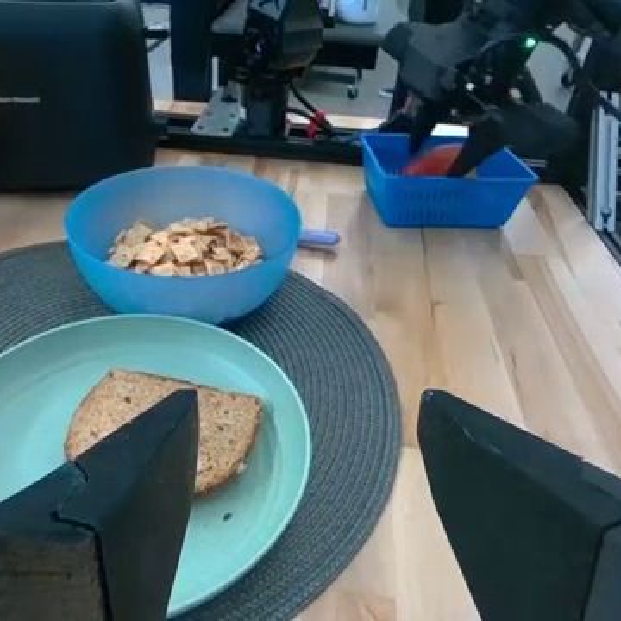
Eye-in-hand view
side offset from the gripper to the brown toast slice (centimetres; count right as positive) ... -8.8
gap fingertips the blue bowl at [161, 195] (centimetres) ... 40.2
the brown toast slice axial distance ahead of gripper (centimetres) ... 20.1
